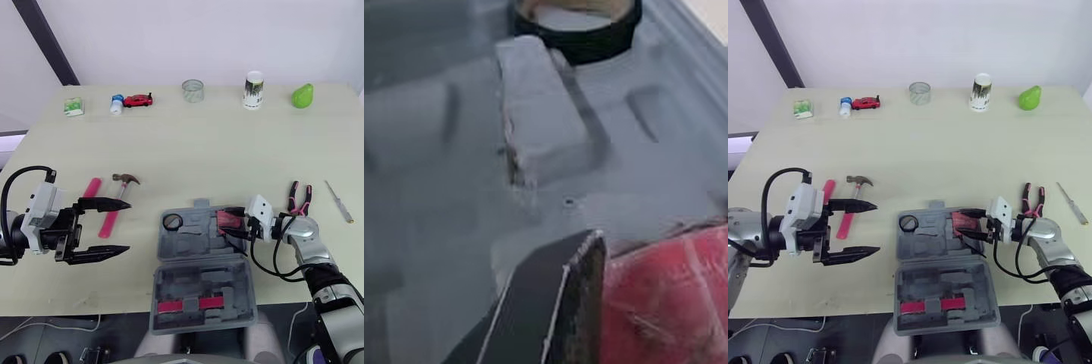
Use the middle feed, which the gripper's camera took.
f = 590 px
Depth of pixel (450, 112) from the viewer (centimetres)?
About 17.9 centimetres.
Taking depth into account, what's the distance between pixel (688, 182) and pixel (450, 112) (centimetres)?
About 7.4 centimetres.
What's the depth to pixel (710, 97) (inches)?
About 6.0 inches.
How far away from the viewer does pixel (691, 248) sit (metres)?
About 0.106 metres.
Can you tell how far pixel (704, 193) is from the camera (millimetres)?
About 141 millimetres.
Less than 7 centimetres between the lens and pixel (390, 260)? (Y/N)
N.
